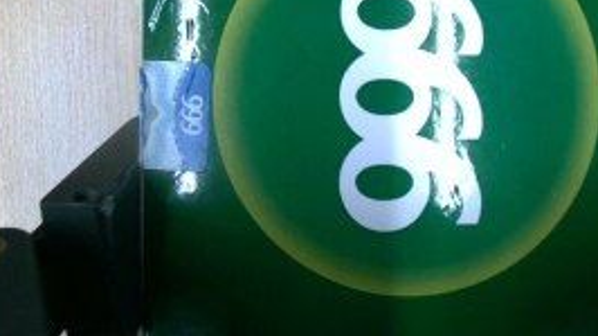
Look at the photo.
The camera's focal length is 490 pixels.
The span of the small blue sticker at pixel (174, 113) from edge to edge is 0.010 m.
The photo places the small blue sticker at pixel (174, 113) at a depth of 0.074 m.
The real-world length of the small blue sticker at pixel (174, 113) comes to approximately 0.016 m.
